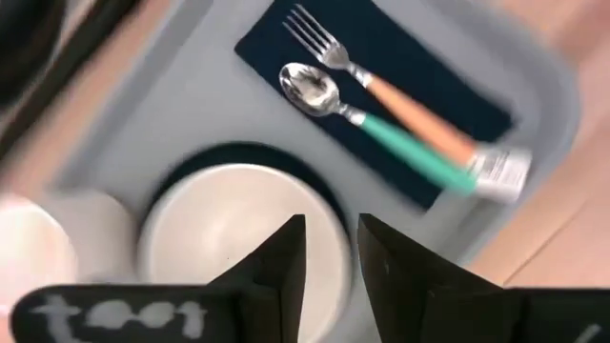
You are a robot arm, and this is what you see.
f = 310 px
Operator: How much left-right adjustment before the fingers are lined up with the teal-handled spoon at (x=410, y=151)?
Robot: Right by 8.2 cm
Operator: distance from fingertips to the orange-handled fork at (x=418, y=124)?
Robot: 20.0 cm
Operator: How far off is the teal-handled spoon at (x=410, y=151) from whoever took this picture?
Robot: 27.7 cm
